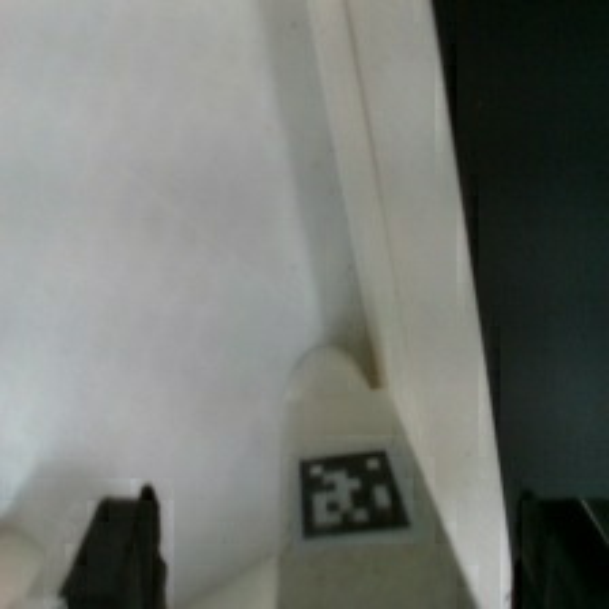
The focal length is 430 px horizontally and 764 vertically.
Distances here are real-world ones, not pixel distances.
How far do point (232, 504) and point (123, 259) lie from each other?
5.9cm

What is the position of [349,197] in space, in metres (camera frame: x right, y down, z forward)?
(0.013, -0.019, 0.142)

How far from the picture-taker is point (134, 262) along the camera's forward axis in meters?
0.140

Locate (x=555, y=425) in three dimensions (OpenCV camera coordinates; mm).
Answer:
(89, 26, 156)

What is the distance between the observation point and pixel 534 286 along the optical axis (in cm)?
15.0

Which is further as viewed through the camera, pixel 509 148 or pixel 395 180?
pixel 509 148

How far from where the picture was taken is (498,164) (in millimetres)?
144

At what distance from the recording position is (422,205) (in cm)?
11.7

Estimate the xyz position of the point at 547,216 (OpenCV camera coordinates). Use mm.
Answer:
(82, -16, 147)

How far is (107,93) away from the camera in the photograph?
0.441ft

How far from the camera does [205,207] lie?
0.140 meters

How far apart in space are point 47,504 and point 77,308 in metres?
0.041

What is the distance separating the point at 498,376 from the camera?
0.501 feet

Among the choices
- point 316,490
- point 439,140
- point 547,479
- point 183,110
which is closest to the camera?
point 316,490

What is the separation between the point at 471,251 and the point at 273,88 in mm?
74

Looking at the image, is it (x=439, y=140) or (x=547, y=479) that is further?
(x=547, y=479)

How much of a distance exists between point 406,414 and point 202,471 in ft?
0.235

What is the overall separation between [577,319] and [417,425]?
7.2 centimetres

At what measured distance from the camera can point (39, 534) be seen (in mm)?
149

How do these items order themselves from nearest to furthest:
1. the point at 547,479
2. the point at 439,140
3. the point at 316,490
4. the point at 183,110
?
the point at 316,490 < the point at 439,140 < the point at 183,110 < the point at 547,479

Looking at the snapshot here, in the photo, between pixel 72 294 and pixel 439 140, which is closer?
pixel 439 140

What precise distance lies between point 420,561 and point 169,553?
0.351 ft

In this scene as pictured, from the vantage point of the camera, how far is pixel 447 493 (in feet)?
0.414
